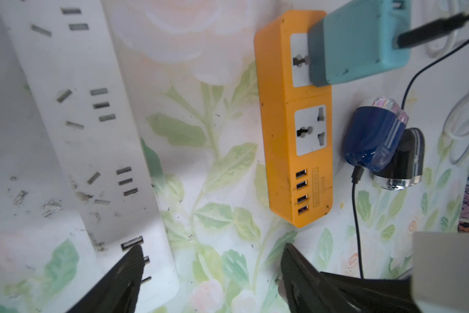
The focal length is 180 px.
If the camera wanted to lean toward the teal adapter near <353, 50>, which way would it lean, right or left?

right

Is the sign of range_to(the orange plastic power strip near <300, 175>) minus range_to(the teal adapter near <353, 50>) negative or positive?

positive

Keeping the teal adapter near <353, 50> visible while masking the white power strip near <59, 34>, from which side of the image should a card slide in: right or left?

left

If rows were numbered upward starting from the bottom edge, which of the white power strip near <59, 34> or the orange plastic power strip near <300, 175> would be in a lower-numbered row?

the orange plastic power strip

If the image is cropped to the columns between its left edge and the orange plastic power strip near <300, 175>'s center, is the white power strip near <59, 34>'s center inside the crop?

yes

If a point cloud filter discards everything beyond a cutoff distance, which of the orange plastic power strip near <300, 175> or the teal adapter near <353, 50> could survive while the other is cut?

the teal adapter

